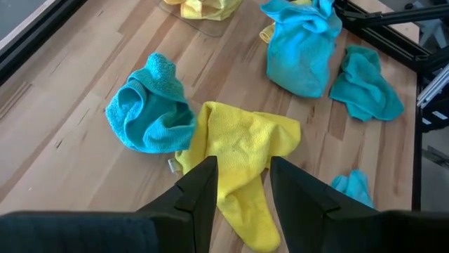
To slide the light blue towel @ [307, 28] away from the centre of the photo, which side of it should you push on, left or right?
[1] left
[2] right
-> 1
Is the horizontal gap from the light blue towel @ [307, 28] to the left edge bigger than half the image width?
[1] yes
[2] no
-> 1
